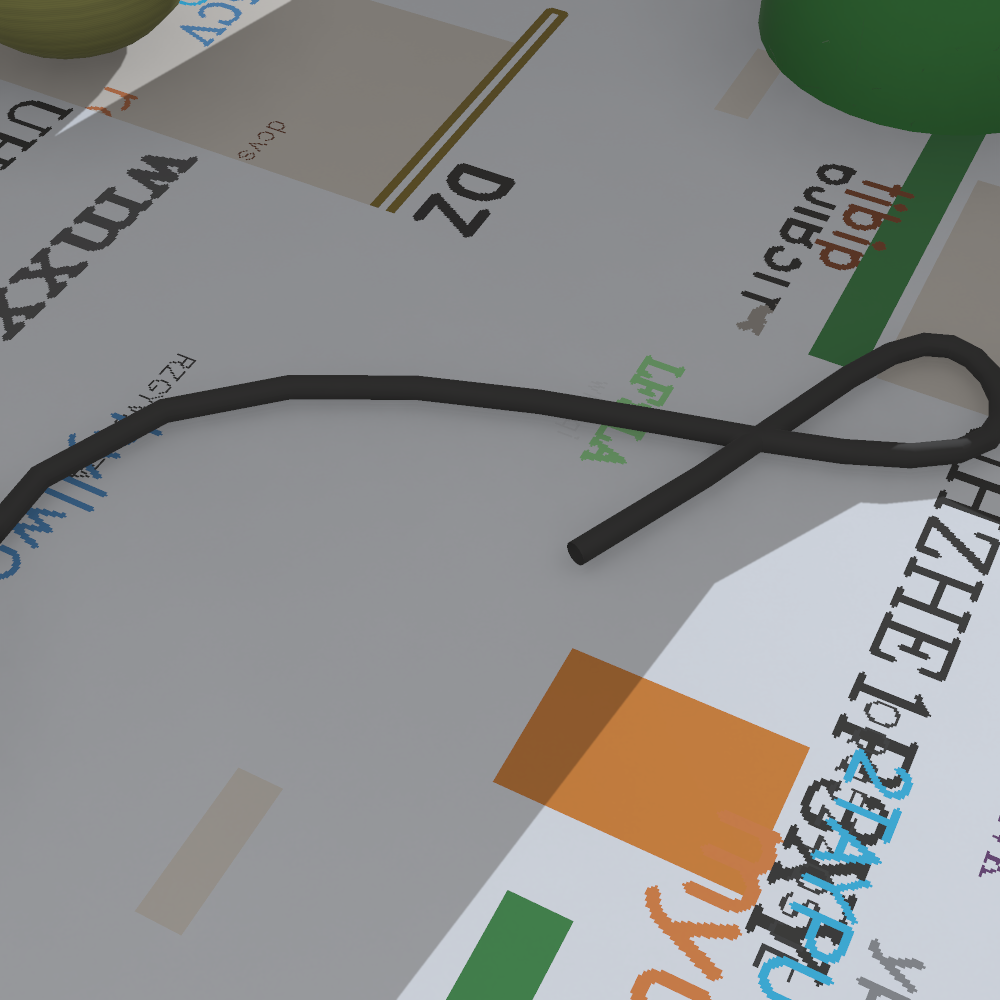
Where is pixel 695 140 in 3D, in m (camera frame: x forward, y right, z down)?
(0.381, 0.047, -0.086)

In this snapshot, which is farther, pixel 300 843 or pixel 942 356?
pixel 942 356

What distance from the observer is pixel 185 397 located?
31.7 centimetres

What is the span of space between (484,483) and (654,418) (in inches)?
1.43

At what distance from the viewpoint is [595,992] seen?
0.792 feet

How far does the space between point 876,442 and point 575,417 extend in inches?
2.33

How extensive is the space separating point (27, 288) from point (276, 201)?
0.196ft

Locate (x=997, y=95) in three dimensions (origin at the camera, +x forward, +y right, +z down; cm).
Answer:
(37.4, 11.8, -9.6)

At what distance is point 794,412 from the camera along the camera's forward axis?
12.40 inches

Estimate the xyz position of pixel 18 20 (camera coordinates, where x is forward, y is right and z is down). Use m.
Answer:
(0.372, -0.113, -0.113)

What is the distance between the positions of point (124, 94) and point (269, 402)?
117 millimetres

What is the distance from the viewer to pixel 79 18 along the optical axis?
372 mm

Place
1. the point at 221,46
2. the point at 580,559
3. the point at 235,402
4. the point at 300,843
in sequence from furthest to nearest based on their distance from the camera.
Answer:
the point at 221,46
the point at 235,402
the point at 580,559
the point at 300,843

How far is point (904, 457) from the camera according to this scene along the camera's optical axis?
0.308 m

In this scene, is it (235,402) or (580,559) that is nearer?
(580,559)

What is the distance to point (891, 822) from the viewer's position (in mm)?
261

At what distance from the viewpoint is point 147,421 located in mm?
314

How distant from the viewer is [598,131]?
0.383 meters

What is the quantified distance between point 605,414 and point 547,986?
0.118 m

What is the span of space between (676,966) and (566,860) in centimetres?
2.4

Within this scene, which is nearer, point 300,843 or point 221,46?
point 300,843

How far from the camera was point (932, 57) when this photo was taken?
0.367 m

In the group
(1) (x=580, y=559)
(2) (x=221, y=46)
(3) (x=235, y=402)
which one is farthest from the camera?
(2) (x=221, y=46)
